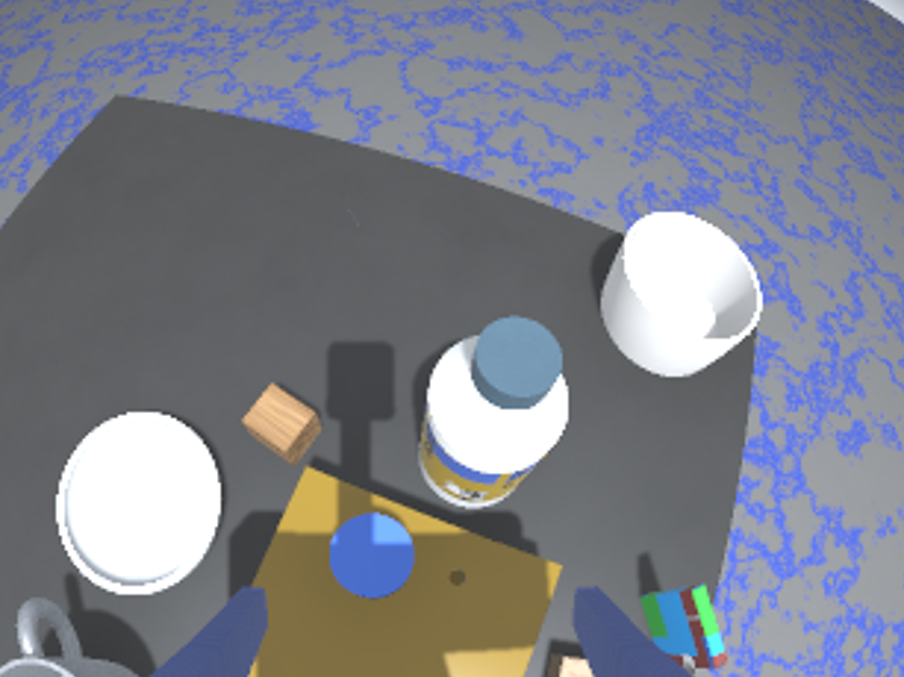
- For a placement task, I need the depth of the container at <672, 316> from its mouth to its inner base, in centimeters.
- 4.7 cm
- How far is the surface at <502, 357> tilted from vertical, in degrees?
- 90°
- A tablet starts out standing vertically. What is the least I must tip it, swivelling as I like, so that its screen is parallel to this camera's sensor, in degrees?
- 61°
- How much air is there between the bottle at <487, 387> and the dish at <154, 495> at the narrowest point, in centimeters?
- 10.3 cm
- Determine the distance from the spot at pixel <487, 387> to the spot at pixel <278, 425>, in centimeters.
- 12.5 cm
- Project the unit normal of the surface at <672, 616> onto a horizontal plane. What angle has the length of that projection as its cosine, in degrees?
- 0°
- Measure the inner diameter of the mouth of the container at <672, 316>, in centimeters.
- 8.6 cm
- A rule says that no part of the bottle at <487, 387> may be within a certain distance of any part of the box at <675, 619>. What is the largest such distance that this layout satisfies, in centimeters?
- 9.1 cm
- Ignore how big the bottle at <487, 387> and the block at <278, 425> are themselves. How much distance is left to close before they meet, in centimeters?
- 5.3 cm
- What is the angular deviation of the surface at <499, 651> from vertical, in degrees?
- 90°
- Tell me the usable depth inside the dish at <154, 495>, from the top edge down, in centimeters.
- 1.1 cm
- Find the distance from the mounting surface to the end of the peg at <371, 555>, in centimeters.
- 1.7 cm
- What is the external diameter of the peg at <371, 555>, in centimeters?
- 3.4 cm
